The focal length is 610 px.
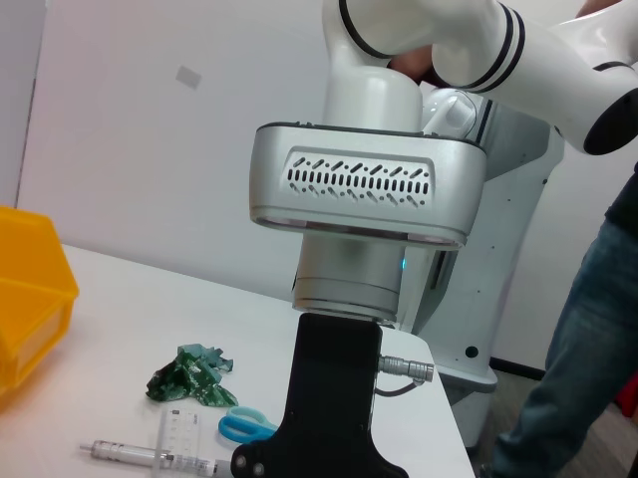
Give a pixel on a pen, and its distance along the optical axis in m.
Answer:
[151,457], 0.431 m

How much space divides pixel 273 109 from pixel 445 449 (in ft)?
1.61

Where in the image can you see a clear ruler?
[180,434]

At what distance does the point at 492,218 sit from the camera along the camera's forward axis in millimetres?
2030

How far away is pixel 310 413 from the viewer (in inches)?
13.87

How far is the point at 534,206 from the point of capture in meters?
2.02

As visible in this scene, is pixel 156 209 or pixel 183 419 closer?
pixel 183 419

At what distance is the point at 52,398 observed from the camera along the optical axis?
0.48 meters

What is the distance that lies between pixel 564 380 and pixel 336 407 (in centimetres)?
125.5

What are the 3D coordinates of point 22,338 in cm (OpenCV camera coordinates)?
(-20.5, 6.9, 43.5)

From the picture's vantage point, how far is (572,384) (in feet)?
4.68

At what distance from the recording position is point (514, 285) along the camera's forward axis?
3.05 m

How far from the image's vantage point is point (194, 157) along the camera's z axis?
837mm

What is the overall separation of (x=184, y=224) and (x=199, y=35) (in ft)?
0.84

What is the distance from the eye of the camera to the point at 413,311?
2.18 metres

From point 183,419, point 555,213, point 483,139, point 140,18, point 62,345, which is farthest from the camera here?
point 555,213

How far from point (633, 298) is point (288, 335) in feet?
3.02

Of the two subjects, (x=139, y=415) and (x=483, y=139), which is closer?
(x=139, y=415)

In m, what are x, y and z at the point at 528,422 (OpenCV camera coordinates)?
(0.535, 0.449, 1.515)
